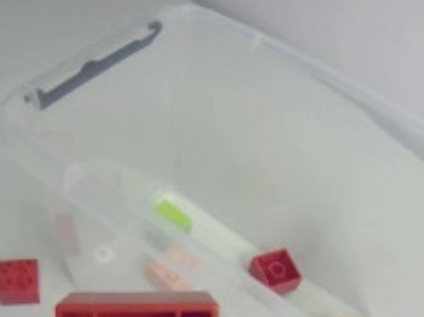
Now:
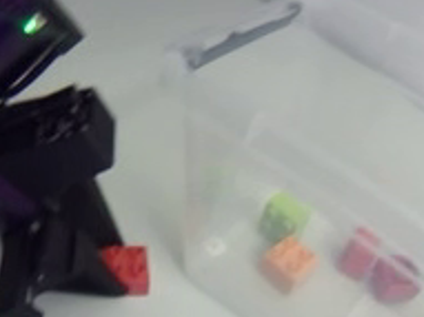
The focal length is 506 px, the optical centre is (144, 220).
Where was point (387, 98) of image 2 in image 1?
[255, 106]
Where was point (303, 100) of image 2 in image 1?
[179, 111]
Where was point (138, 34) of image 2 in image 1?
[48, 41]
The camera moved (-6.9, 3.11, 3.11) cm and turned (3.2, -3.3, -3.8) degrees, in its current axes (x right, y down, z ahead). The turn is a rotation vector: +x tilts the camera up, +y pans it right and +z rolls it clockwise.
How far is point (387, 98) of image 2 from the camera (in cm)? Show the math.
Same point in image 1: (255, 106)
Lens distortion: too large to triangulate
Depth by eye ≈ 33.3 cm
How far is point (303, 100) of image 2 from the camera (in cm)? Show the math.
Same point in image 1: (179, 111)
Lens distortion: too large to triangulate
Depth by eye ≈ 38.3 cm
